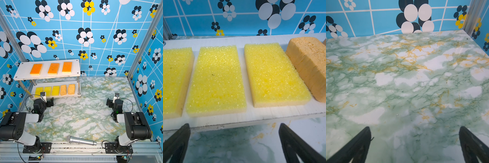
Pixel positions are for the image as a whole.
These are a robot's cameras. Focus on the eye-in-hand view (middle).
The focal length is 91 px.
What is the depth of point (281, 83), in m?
0.120
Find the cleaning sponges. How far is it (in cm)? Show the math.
Position in the image: (216, 79)
Edge pixels: (190, 83), (242, 77)
Size in pixels = √((242 − 190)² + (83 − 77)²) = 52 px
Actual size ≈ 6.8 cm
Distance = focal length × actual size / size in pixels = 91 × 6.8 / 52 = 11.9 cm
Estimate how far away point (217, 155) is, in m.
0.141
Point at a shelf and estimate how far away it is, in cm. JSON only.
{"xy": [224, 119], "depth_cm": 11.0}
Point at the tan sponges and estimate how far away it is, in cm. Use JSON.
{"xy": [318, 70], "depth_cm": 12.2}
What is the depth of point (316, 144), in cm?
14.9
